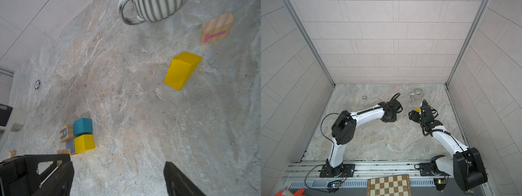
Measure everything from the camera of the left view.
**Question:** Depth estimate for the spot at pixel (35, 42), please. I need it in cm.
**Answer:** 47.7 centimetres.

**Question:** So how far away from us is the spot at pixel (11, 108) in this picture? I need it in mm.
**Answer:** 148 millimetres.

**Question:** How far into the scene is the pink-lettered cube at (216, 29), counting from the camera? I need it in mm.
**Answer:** 169 millimetres.

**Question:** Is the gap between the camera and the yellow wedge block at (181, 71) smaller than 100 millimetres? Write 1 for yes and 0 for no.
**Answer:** 0

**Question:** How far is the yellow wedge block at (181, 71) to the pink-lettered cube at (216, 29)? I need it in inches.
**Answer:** 2.5 inches.

